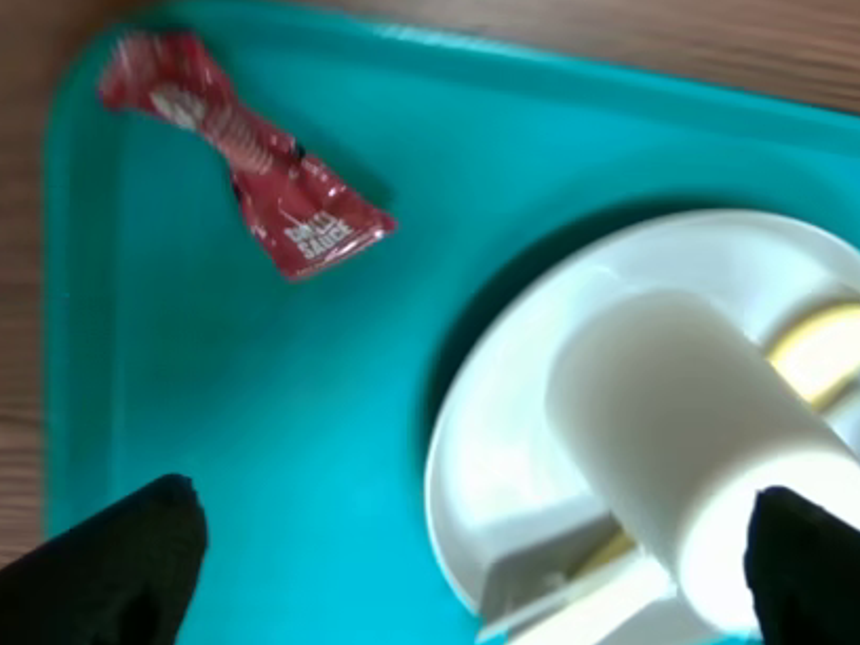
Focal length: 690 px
Query: How far are you from the white plate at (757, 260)? Measure from the fingertips.
Result: 17.4 cm
Query: you're the gripper. is the red wrapper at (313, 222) less than 6.3 cm from your fingertips? (yes/no)
Result: No
